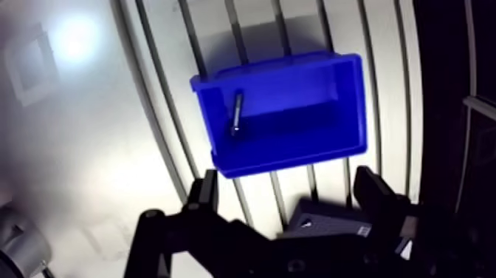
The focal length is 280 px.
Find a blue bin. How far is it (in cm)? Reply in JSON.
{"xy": [303, 123], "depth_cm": 33.5}
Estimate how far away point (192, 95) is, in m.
0.33
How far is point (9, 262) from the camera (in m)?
0.35
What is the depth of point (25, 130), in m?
0.35
